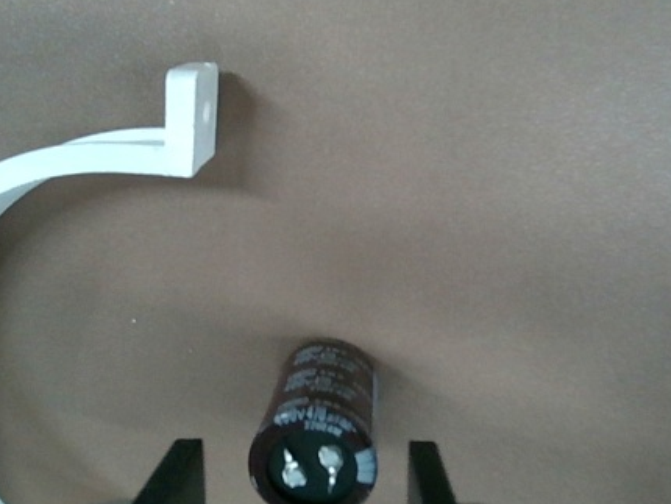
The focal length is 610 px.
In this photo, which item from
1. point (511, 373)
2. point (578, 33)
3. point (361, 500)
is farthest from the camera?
point (511, 373)

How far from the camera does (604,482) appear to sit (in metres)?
0.176

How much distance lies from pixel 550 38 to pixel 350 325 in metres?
0.092

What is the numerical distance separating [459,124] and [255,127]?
54 mm

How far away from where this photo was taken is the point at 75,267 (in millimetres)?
175

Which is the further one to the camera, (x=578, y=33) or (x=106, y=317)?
(x=106, y=317)

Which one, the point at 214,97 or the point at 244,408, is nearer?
the point at 214,97

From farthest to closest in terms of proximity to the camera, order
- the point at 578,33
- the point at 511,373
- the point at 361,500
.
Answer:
the point at 511,373
the point at 578,33
the point at 361,500

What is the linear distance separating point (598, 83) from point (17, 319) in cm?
17.5

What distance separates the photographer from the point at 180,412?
0.183 meters

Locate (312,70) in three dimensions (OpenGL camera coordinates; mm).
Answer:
(-6, 47, -158)

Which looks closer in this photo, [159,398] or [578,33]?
[578,33]

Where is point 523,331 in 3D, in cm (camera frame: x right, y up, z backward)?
(5.3, -2.2, -16.9)

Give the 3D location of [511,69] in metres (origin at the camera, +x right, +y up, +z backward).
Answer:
(0.045, 0.046, -0.154)

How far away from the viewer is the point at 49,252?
6.86 inches

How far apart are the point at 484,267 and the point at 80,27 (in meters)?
0.126

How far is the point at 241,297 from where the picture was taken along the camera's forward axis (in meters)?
0.173

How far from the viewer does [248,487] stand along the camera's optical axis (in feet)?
0.612

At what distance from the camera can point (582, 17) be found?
0.150 meters

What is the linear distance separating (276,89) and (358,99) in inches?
0.84

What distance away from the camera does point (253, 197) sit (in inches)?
6.55

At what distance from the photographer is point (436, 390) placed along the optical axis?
17.4 centimetres

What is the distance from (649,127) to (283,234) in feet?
0.328
